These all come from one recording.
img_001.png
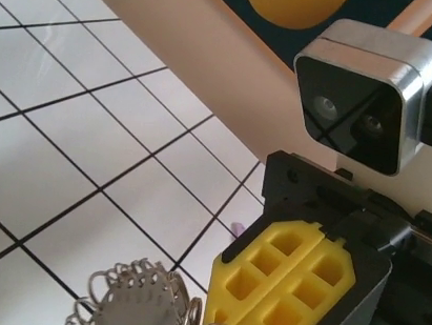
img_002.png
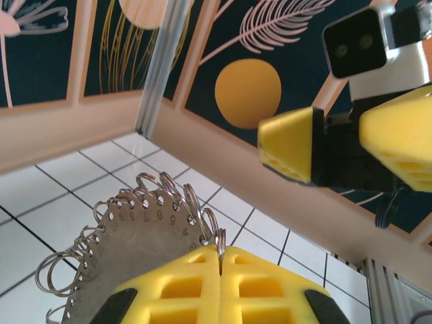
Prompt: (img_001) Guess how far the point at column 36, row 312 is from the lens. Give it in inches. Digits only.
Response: 10.9

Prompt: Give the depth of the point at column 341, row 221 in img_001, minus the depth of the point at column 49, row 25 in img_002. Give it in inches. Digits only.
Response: -11.1

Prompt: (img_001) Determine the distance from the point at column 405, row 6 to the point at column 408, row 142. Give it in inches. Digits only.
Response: 21.3

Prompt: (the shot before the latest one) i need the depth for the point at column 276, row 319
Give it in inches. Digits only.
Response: 5.4

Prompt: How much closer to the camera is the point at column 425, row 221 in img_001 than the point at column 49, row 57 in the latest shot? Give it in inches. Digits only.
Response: 12.2

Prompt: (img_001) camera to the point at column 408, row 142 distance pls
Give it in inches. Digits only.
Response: 5.2

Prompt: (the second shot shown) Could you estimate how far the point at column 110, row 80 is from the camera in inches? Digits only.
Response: 24.8

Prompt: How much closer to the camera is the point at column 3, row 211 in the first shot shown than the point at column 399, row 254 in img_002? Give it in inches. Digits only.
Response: 13.3

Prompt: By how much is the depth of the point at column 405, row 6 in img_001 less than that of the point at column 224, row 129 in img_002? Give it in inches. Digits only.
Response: 6.3

